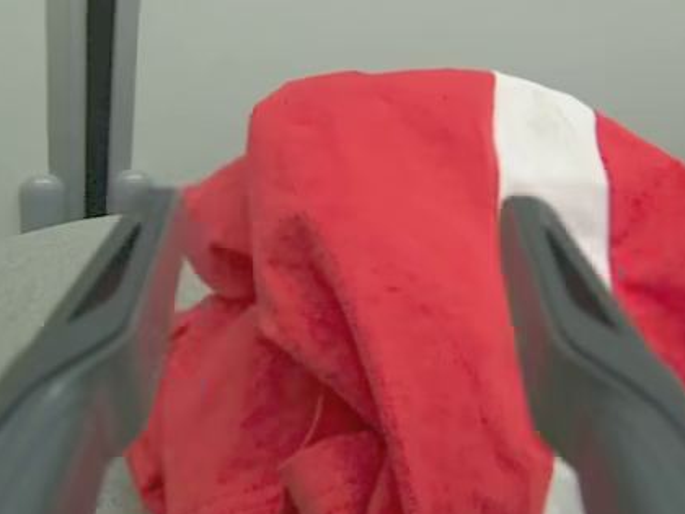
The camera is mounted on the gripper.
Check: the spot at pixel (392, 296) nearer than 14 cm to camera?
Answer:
No
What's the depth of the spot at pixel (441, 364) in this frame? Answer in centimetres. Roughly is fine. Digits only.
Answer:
20
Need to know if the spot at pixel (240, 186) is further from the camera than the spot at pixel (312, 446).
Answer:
Yes
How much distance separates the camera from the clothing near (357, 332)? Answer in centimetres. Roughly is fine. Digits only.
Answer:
19
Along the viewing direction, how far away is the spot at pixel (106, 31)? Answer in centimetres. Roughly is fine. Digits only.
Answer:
67
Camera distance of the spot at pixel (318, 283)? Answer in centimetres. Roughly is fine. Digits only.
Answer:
21
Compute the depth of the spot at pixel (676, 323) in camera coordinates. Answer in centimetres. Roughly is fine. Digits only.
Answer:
23
